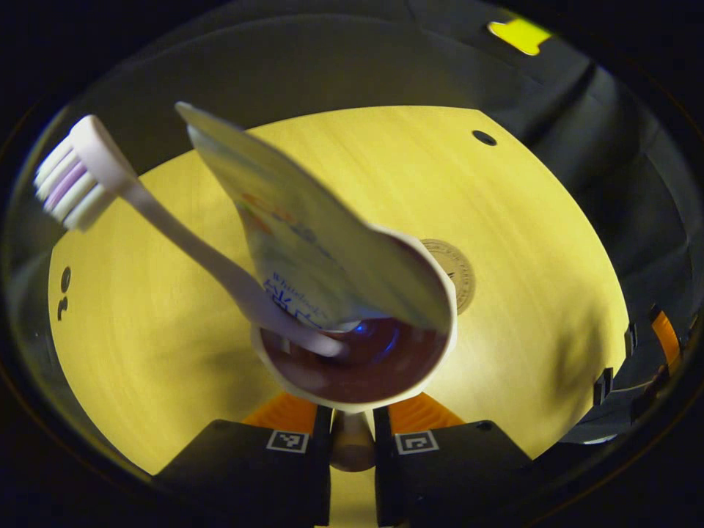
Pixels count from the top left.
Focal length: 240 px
Q1. what is distance of the coaster to the camera
A1. I'd estimate 23.0 cm.

Q2. Quick one: depth of the spot at pixel 180,187?
A2. It's roughly 24.6 cm from the lens.

